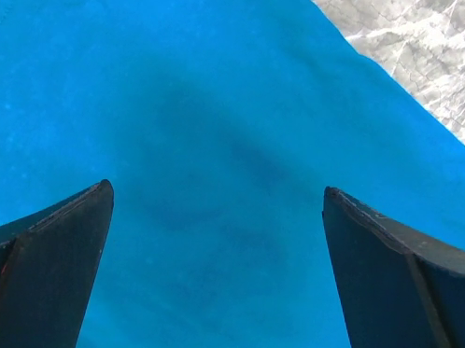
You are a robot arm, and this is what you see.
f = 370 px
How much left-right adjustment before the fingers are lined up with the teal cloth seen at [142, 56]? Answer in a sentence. Measured sideways from the fingers, the position of the teal cloth is 4.4 centimetres left.
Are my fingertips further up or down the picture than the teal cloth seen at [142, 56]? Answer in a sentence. In the picture, the fingertips appear further down.
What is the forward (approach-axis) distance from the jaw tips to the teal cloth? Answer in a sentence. The forward offset of the teal cloth from the gripper's fingertips along the approach axis is 8.4 centimetres.
